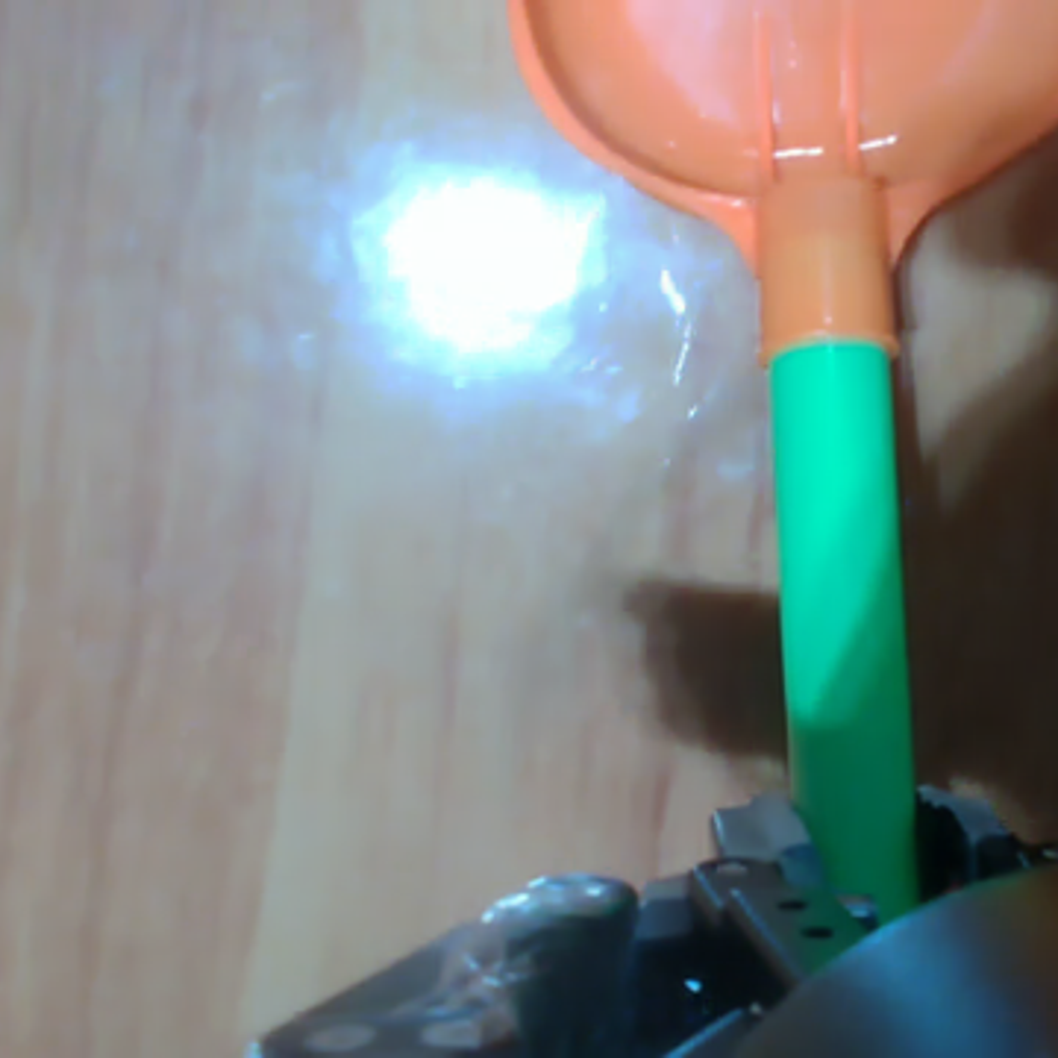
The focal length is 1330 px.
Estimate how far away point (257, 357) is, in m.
0.274
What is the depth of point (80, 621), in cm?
28.8
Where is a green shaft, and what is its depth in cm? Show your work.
Pixel: (830, 377)
Opposite edges: (782, 636), (902, 629)
Size in pixels = sqrt((902 - 782)^2 + (636 - 629)^2) = 120 px
Physical size: about 1.6 cm
Depth = focal length * physical size / size in pixels = 1330 * 1.6 / 120 = 17.7 cm
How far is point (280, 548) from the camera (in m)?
0.282
